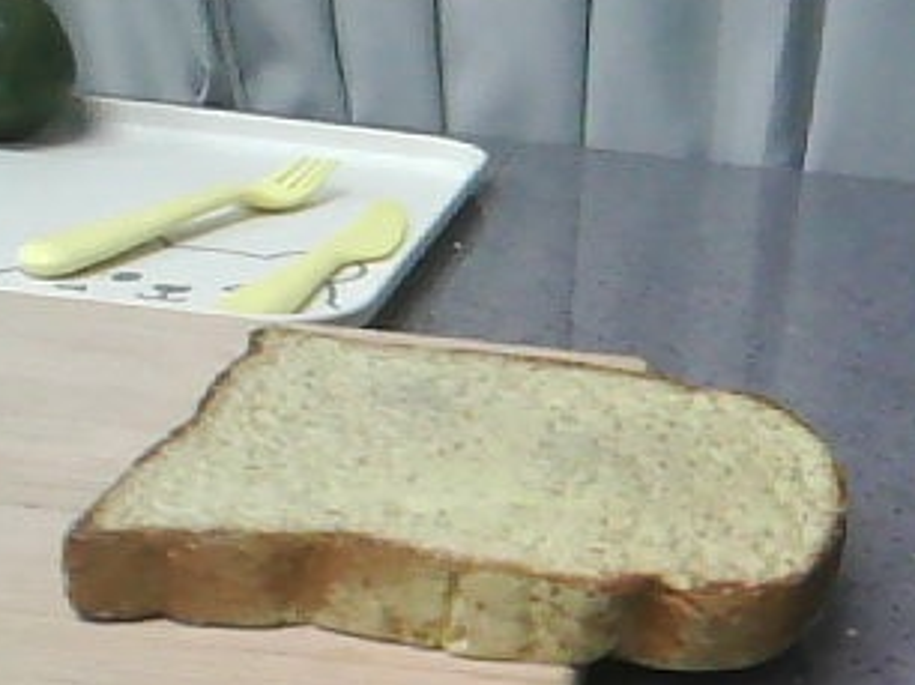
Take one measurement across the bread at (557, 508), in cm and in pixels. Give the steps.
Physical span: about 14.0 cm
Opposite edges: (132, 465), (840, 537)
Span in pixels = sqrt((840 - 132)^2 + (537 - 465)^2) = 712 px
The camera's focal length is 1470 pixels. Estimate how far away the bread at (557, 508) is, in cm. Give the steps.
Distance from the camera = focal length * physical span / span in pixels = 1470 * 14.0 / 712 = 28.9 cm
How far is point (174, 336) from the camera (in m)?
0.405
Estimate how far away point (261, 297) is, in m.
0.464
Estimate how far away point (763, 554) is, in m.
0.284
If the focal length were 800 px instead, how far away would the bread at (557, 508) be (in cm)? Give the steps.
Distance from the camera = focal length * physical span / span in pixels = 800 * 14.0 / 712 = 15.7 cm
